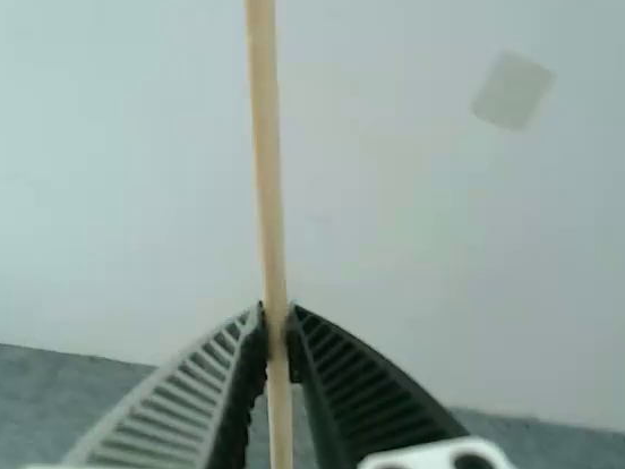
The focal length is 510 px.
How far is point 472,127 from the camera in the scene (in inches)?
18.15

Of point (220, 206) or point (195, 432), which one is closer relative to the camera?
point (195, 432)

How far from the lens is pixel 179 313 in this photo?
550mm

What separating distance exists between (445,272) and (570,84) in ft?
0.691

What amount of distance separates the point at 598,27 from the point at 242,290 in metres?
0.415

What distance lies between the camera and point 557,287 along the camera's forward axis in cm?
54.5

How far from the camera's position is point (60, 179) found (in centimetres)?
49.1

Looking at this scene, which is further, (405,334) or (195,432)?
(405,334)

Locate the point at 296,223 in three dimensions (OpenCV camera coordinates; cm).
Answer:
(-1.6, -1.1, 50.8)

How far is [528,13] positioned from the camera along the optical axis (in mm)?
433

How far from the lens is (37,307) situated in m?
0.547

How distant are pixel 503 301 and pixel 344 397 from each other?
1.643ft

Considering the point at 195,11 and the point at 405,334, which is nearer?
the point at 195,11

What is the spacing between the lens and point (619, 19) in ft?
1.433

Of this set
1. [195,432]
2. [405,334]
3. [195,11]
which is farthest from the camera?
[405,334]

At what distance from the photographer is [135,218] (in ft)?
1.663

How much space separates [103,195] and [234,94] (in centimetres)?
16.4

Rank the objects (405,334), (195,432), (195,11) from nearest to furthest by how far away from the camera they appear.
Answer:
(195,432) < (195,11) < (405,334)

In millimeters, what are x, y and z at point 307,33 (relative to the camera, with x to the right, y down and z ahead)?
(-4, -169, 429)

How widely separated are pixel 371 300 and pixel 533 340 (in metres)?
0.199

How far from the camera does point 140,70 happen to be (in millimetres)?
444

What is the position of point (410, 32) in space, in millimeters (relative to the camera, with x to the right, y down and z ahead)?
(83, -170, 429)

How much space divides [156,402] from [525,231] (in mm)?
483
